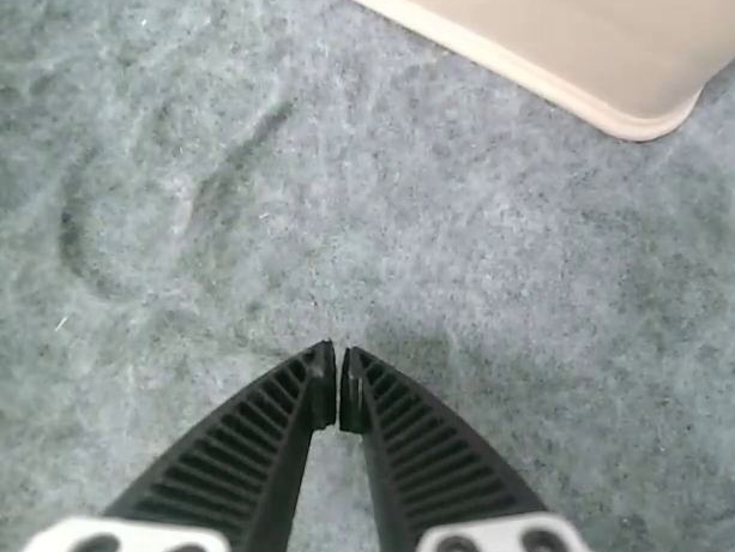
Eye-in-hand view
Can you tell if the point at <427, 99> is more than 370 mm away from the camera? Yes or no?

no

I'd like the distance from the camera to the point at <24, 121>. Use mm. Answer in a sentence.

The camera depth at the point at <24, 121> is 165 mm.

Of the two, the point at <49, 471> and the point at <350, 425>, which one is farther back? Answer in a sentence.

Comparing the point at <350, 425> and the point at <49, 471>, the more distant object is the point at <49, 471>.

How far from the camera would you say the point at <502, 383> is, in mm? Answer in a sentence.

The range from the camera to the point at <502, 383> is 149 mm.

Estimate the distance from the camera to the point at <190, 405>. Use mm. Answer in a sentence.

The point at <190, 405> is at a depth of 147 mm.

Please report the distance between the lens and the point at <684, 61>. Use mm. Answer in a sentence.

The camera is separated from the point at <684, 61> by 136 mm.

